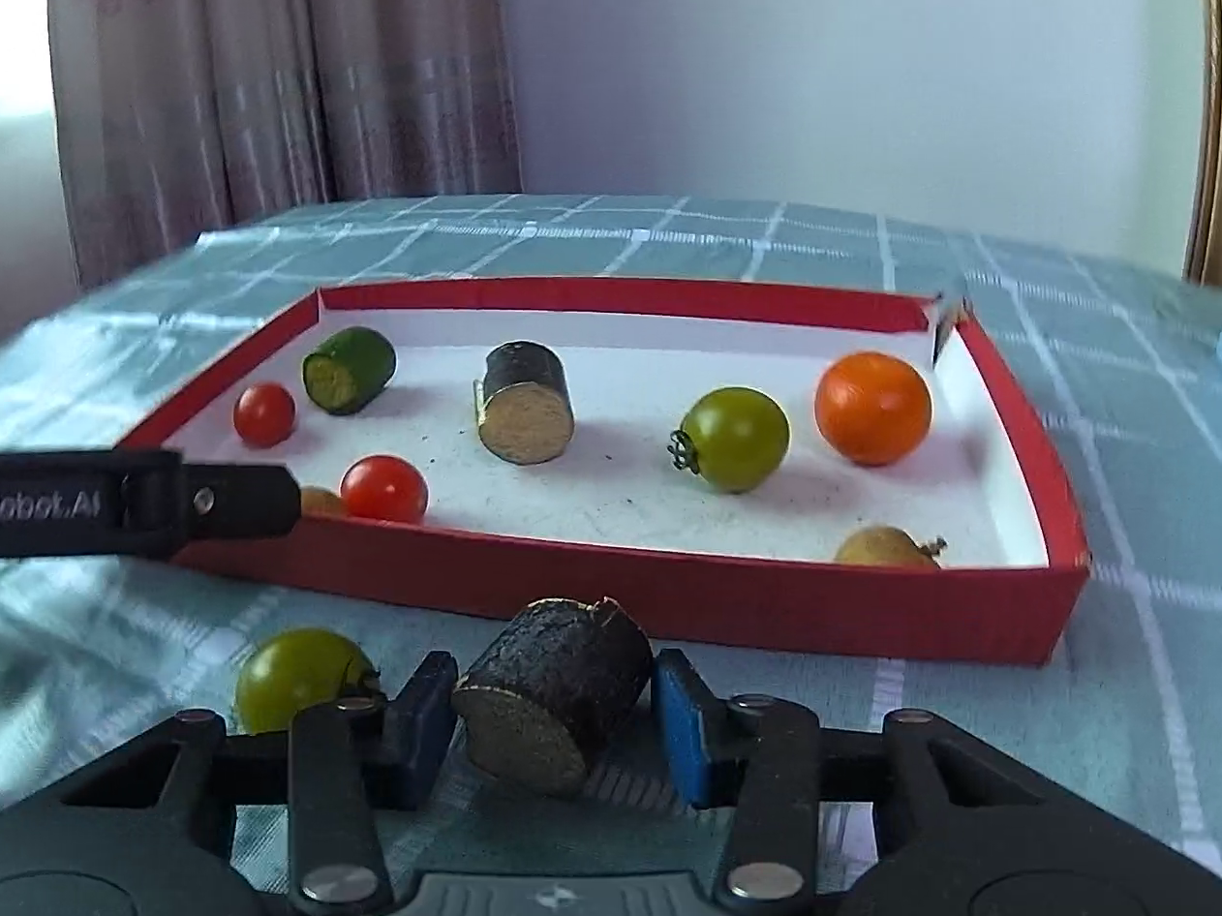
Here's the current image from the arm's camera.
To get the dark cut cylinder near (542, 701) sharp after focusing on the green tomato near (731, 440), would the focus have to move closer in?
yes
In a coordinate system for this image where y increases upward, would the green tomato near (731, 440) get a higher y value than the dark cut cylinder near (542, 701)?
yes
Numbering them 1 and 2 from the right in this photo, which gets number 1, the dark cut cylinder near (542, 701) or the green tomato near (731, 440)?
the green tomato
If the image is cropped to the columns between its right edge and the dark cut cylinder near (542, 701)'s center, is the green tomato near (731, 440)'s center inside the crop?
yes
